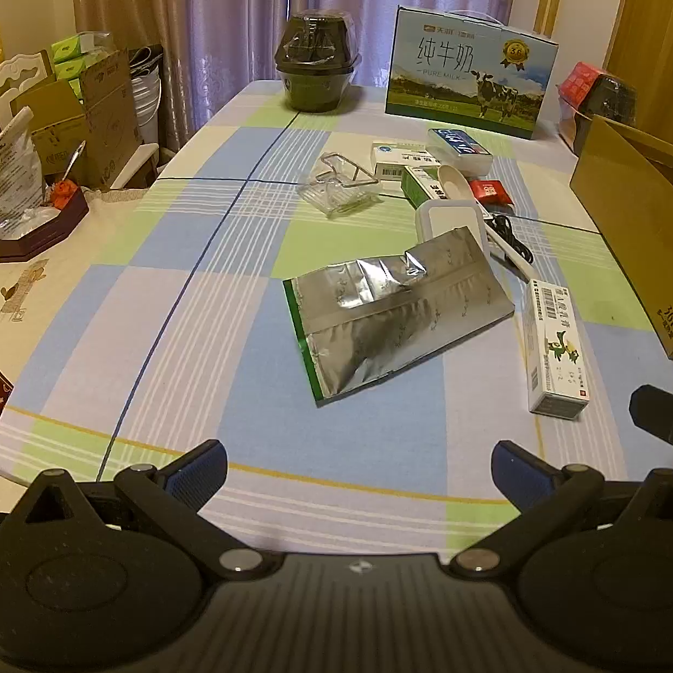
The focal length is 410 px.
Prompt: Jaw opening for the silver foil pouch? (Unit: centimeters) Round it.
Response: I'd put it at 8 centimeters.

Prompt: the depth at the silver foil pouch? (Unit: centimeters) Round it.
Response: Close to 27 centimeters.

